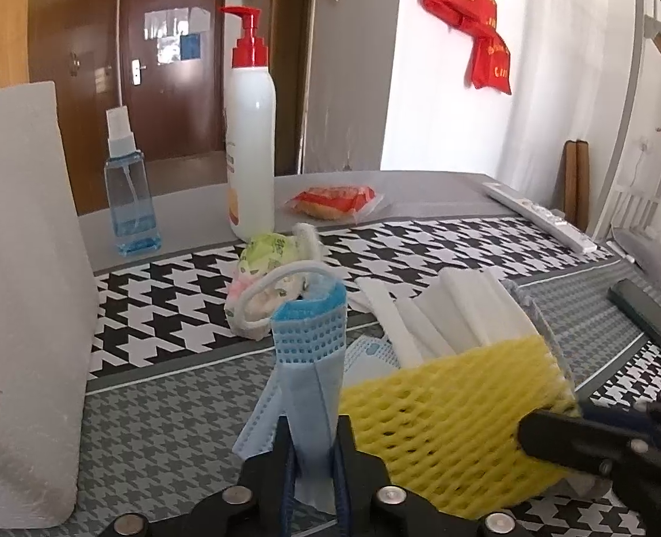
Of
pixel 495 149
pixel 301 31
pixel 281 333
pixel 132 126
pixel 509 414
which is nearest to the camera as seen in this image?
pixel 281 333

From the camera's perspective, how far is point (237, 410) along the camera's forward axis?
15.7 cm

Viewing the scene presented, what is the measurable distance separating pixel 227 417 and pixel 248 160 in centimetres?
18.6

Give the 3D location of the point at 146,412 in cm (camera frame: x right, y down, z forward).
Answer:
(-9.1, 6.9, 14.8)

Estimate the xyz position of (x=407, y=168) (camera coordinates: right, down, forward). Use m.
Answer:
(0.323, -0.430, 1.434)

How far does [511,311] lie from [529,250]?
202 millimetres

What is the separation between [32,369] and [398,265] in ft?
0.841

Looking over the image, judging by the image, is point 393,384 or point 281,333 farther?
point 393,384

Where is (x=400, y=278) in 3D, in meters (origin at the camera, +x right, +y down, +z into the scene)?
(0.054, 0.007, 0.268)

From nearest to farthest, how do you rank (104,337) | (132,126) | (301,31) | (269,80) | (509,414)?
(509,414) < (104,337) < (269,80) < (301,31) < (132,126)

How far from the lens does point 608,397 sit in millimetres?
178

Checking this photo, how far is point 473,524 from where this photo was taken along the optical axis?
61 mm

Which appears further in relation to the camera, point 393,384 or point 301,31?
point 301,31

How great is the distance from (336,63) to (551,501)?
1787mm

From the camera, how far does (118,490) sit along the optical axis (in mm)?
110

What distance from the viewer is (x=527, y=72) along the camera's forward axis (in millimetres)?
1383

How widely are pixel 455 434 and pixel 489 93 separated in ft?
5.544

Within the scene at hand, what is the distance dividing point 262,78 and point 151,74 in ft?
11.564

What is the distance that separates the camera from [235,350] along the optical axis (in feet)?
0.625

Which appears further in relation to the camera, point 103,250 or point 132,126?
point 132,126

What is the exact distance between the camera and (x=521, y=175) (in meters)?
1.744

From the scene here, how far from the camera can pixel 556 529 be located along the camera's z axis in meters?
0.106

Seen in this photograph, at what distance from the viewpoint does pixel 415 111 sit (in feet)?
4.274
